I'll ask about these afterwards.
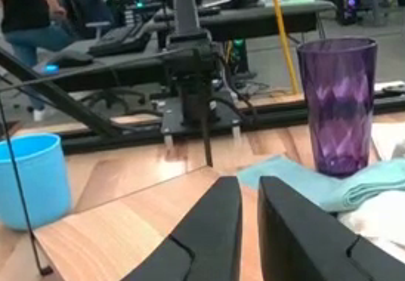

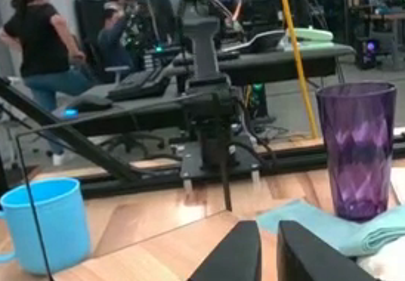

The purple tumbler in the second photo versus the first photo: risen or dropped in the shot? dropped
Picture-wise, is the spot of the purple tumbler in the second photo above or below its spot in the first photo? below
